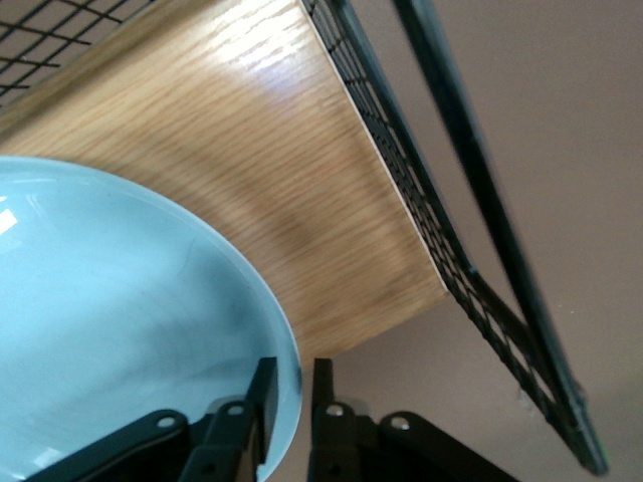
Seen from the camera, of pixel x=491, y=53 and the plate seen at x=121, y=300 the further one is pixel x=491, y=53.
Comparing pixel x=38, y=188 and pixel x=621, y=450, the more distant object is pixel x=621, y=450.
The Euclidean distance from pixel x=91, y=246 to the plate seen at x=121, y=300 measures 25 mm.
